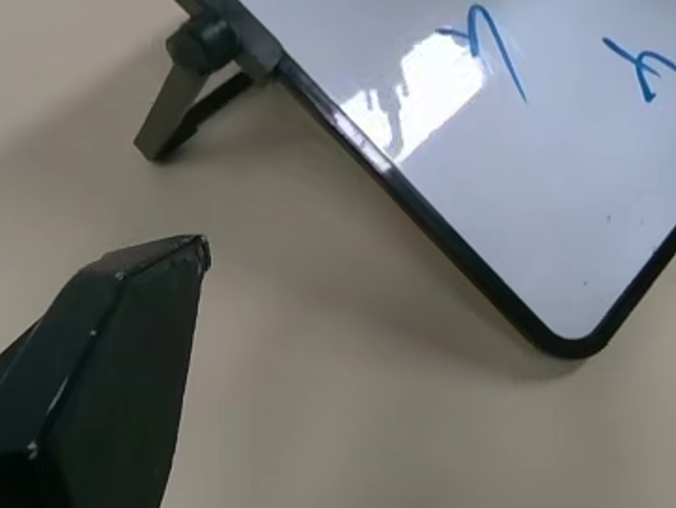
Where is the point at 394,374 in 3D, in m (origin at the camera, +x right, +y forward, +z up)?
(0.015, 0.198, -0.032)

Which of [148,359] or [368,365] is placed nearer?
[148,359]

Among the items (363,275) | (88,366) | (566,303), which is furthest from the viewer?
(363,275)

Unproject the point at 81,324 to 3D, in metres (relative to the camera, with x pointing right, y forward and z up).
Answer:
(-0.024, 0.072, -0.007)

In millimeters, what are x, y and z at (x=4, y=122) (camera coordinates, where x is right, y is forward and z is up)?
(-136, 307, 54)

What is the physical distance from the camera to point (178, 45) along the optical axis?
0.18 metres

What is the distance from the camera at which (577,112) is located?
0.20m

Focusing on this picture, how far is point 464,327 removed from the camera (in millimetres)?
201

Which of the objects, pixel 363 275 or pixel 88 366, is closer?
pixel 88 366

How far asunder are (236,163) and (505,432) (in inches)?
5.27

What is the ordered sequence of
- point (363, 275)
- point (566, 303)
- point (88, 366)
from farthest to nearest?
point (363, 275)
point (566, 303)
point (88, 366)

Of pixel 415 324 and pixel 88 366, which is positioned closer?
pixel 88 366

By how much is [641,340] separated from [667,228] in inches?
1.31

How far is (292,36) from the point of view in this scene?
184 mm

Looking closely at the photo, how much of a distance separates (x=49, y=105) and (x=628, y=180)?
0.759 ft

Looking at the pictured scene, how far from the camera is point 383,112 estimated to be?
0.18 metres

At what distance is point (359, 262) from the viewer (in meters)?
0.22

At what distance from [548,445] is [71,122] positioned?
0.724ft

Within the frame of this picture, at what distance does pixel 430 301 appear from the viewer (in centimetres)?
20.9

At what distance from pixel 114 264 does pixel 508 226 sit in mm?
122

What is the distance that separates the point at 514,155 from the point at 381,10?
0.172ft

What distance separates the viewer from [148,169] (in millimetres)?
270

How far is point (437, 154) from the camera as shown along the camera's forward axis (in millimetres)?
186
